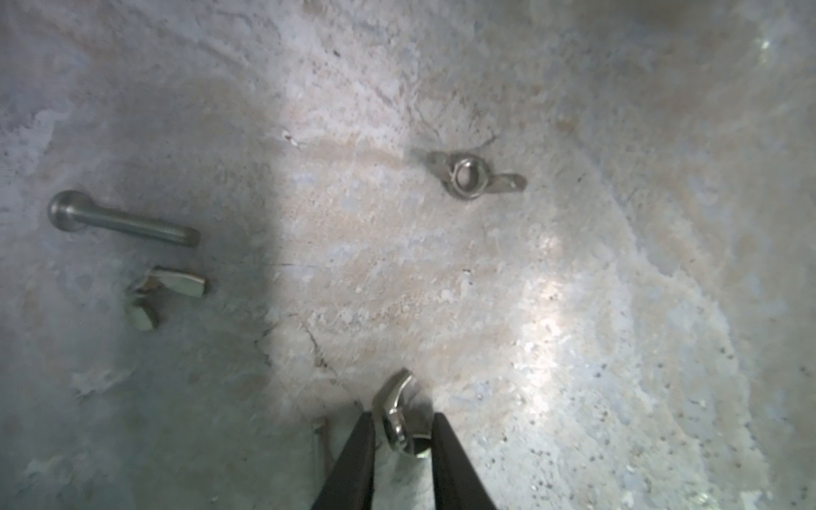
From the end effector fingertips to the silver screw at (120,220) it is 111 millimetres.
Lining my fingers up with the silver wing nut at (393,410) takes a sideways move of 4 millimetres to the left.
